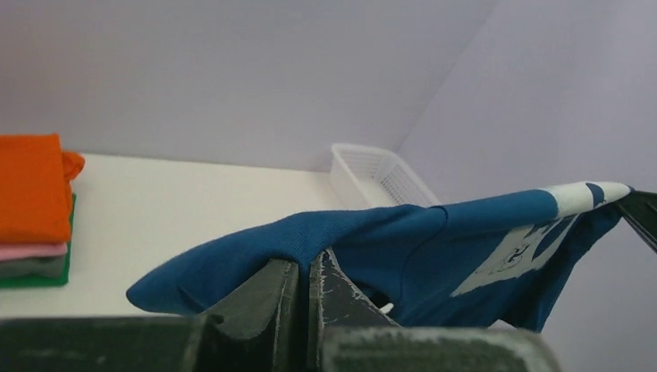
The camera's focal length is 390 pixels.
[request] Where in the image can you see any cloth?
[reply] 347,235
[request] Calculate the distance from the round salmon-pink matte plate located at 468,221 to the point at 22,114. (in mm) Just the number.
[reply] Not in this picture.
[request] Looking from the camera, how much further away is the point at 605,88 than the point at 0,101 (mm)? Just the number.
[reply] 149
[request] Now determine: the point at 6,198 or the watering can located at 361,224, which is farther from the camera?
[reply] No watering can in this image.
